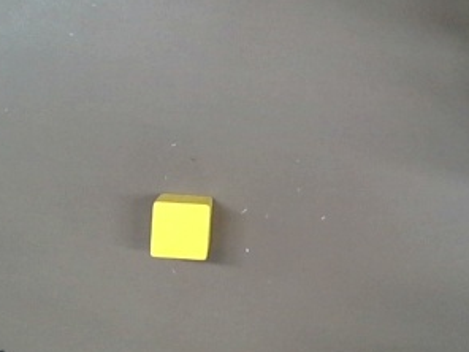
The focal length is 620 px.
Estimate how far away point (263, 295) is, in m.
0.58
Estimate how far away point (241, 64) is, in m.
0.57
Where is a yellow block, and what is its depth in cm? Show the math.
Location: (183, 218)
Edge pixels: (178, 259), (183, 196)
Apparent size = √((183 - 178)² + (259 - 196)²) = 63 px
Physical size ≈ 5.5 cm
Distance from the camera = focal length × physical size / apparent size = 620 × 5.5 / 63 = 54.1 cm
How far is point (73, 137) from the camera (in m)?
0.58
